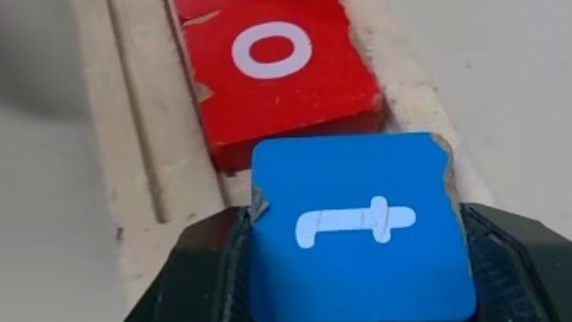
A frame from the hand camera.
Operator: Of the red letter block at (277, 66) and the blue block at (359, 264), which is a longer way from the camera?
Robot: the red letter block
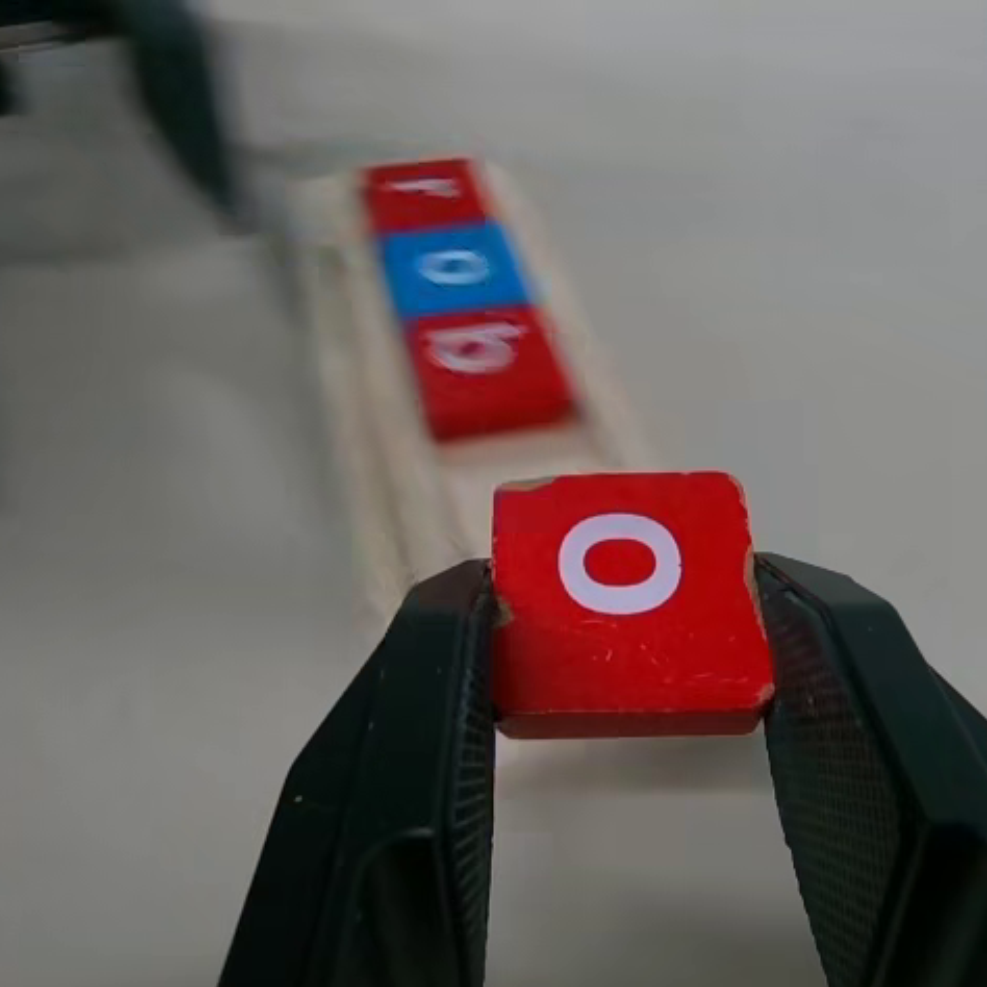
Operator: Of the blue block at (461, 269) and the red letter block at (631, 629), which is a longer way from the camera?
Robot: the blue block
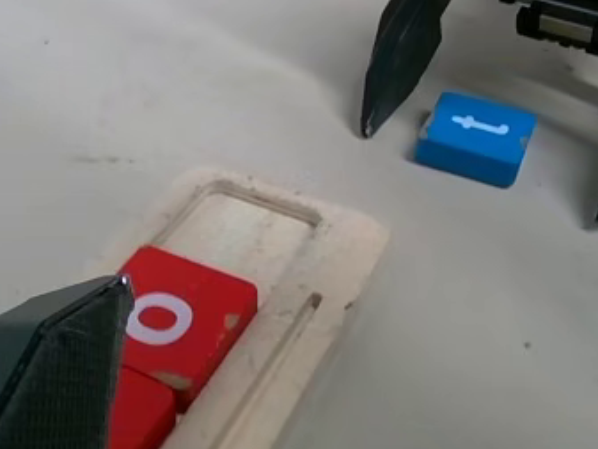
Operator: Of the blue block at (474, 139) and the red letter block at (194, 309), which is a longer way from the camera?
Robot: the blue block
